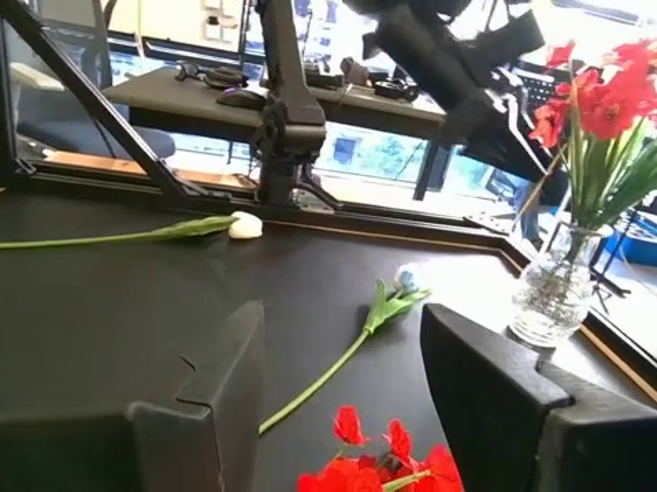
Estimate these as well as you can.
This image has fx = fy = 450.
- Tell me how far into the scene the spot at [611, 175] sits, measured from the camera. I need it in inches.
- 15.5 in or so.
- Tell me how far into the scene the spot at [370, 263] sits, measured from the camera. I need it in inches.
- 22.6 in or so.
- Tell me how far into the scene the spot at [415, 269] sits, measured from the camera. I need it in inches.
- 22.6 in or so.
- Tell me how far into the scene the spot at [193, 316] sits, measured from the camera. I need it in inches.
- 15.7 in or so.
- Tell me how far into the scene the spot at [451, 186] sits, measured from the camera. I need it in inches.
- 135.6 in or so.
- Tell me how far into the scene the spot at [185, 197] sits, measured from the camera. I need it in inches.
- 23.7 in or so.
